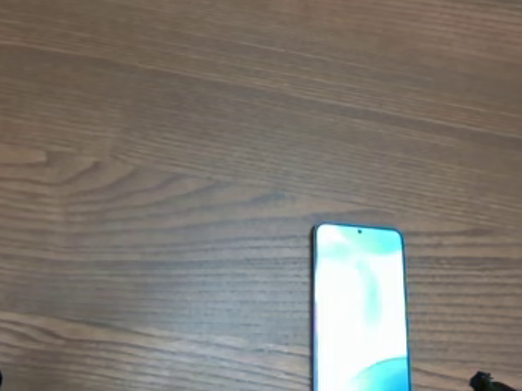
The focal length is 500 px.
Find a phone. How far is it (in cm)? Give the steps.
Location: (362, 358)
Edge pixels: (314, 330), (407, 330)
Size in pixels = 407 - 314 = 93 px
Real size ≈ 7.3 cm
Distance from the camera = focal length × real size / size in pixels = 500 × 7.3 / 93 = 39.2 cm
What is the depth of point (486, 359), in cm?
39.3
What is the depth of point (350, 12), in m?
0.466
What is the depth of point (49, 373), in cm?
33.4
